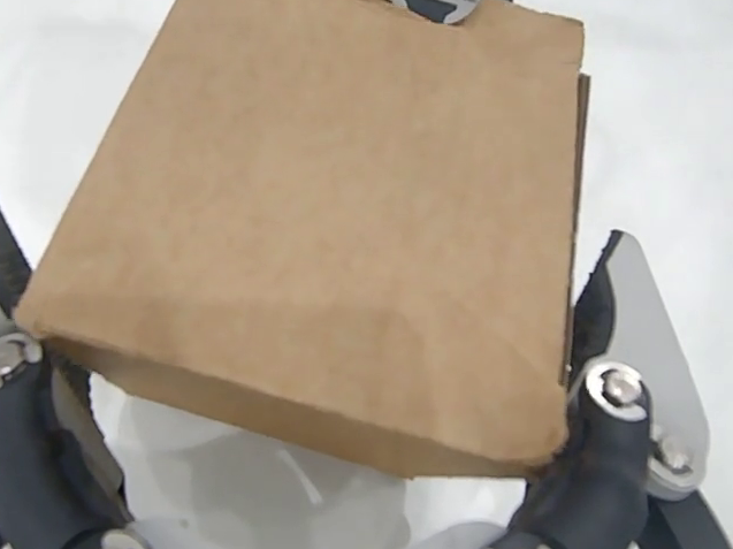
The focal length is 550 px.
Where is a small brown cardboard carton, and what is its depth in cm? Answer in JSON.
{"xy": [317, 230], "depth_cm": 8.5}
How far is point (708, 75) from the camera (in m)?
0.232
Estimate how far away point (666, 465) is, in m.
0.076
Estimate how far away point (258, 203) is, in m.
0.087
